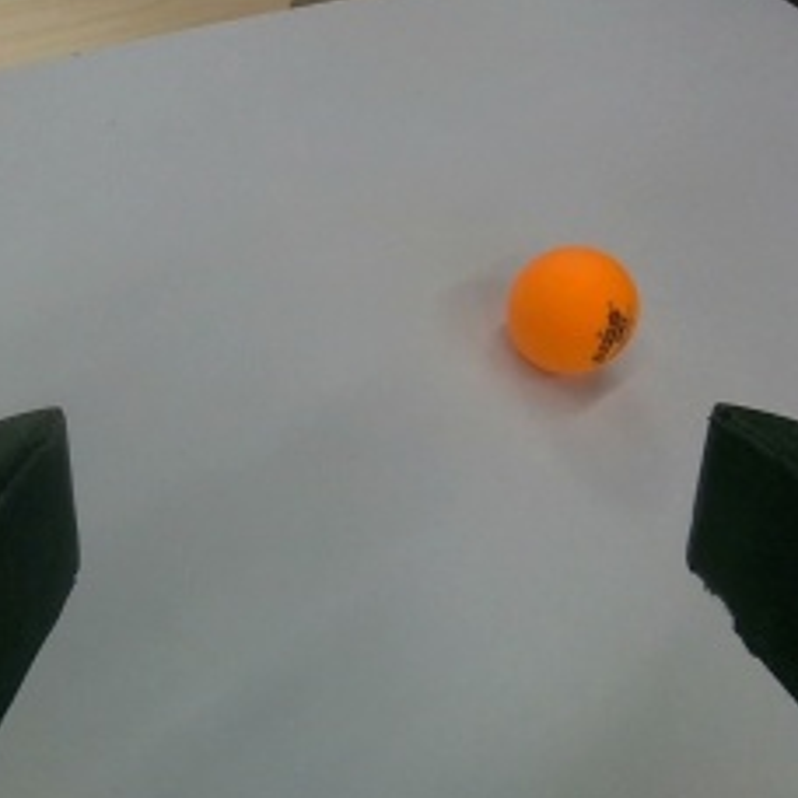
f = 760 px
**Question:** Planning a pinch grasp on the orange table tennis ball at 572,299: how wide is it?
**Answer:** around 3.7 cm

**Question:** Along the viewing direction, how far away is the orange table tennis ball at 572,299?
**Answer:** around 22.4 cm

